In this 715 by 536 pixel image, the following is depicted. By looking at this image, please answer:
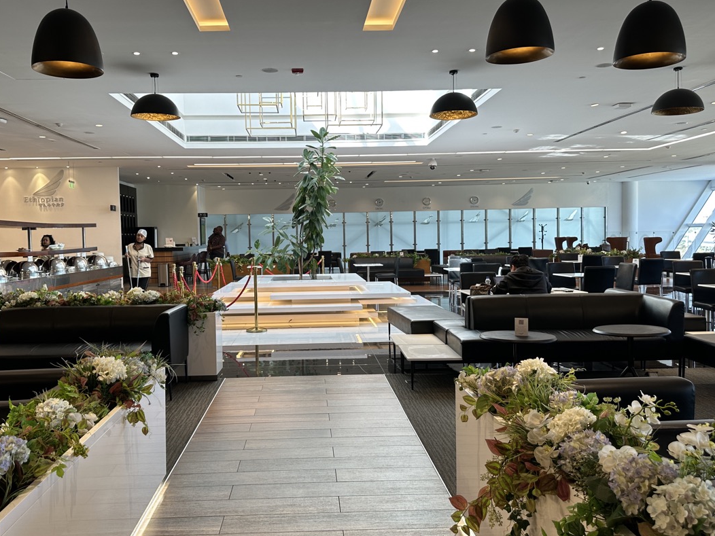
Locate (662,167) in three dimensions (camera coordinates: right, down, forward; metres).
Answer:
(9.77, -3.23, 20.06)

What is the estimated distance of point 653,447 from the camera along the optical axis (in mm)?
1758

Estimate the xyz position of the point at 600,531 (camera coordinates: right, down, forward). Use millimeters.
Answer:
(577, 628, 1476)

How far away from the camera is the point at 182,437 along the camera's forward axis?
4666mm

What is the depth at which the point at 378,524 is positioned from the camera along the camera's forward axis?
3244 millimetres

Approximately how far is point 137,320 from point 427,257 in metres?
14.7

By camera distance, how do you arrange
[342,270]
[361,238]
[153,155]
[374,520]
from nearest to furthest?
[374,520], [153,155], [342,270], [361,238]

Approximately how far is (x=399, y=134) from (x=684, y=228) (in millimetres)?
17289

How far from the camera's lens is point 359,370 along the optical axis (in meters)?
6.91

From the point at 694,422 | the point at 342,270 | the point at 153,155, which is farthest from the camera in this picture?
the point at 342,270

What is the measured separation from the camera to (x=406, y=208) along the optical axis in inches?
991

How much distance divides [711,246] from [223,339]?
79.9 ft

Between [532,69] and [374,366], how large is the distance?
13.6 ft

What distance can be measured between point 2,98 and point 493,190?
1985cm

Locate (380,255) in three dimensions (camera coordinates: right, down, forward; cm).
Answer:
(71, -39, 1940)

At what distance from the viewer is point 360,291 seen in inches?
438

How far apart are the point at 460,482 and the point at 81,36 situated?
3599 mm

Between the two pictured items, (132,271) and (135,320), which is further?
(132,271)

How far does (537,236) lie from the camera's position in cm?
2619

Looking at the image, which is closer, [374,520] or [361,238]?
[374,520]

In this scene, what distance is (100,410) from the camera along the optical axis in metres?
2.76

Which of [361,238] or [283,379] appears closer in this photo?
[283,379]

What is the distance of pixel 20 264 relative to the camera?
8416 mm
